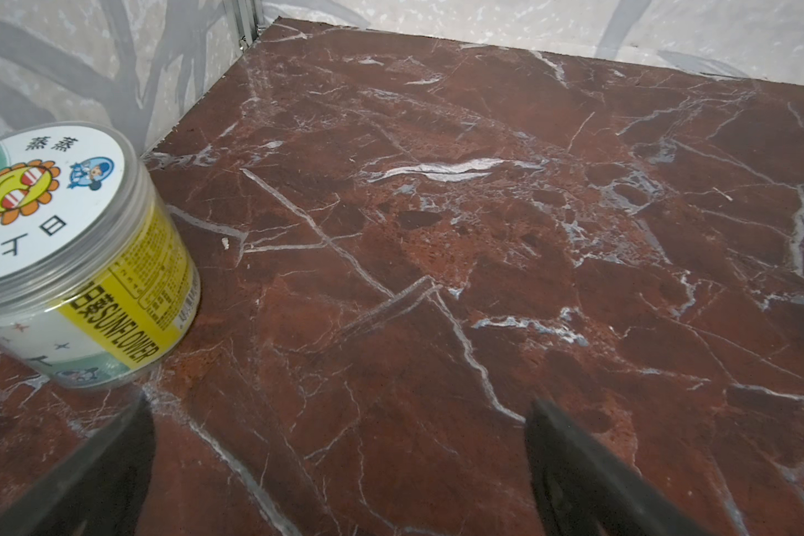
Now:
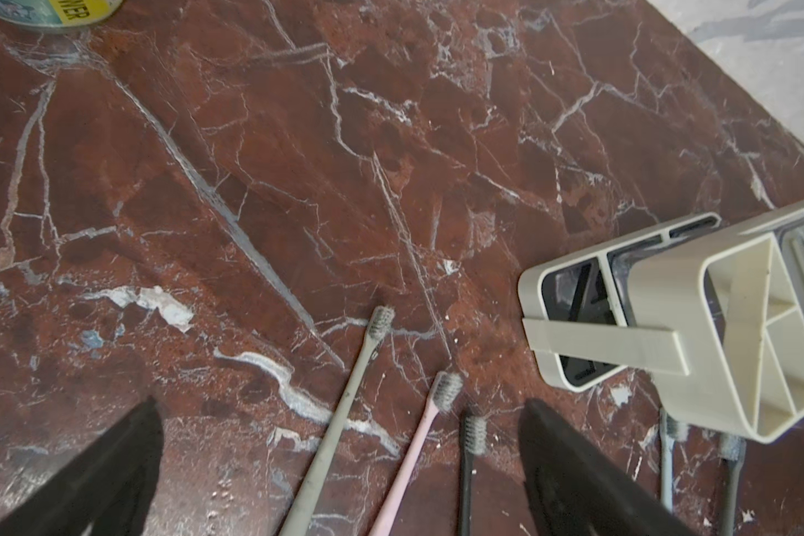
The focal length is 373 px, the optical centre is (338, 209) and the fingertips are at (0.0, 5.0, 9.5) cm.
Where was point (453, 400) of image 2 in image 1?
out of view
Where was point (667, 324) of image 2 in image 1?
out of view
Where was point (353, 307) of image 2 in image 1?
out of view
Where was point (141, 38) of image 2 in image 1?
[216, 353]
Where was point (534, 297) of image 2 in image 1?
out of view
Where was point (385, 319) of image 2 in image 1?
out of view
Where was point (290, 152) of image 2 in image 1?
[434, 454]
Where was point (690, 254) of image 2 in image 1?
out of view
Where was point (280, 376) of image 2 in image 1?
out of view
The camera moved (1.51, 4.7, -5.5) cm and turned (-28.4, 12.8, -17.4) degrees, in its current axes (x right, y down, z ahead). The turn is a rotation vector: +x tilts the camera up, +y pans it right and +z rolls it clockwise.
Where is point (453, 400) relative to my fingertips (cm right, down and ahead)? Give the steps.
Match in image 1: out of view, so can't triangulate
Depth: about 23.2 cm
Right of the camera: about 7.2 cm
Down from the camera: about 11.1 cm
From the fingertips = (right, down, depth) - fingertips = (7.2, 11.1, 23.2) - (0.0, 5.0, 9.5) = (7.2, 6.1, 13.7) cm
Is that point where the fingertips would close? no
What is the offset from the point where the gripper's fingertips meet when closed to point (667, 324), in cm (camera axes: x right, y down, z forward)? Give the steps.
Match in image 1: out of view, so can't triangulate
Depth: about 18.5 cm
Right of the camera: about 16.4 cm
Down from the camera: about 5.4 cm
From the fingertips = (right, down, depth) - fingertips = (16.4, 5.4, 18.5) - (0.0, 5.0, 9.5) = (16.4, 0.4, 9.0) cm
Is that point where the fingertips would close? no
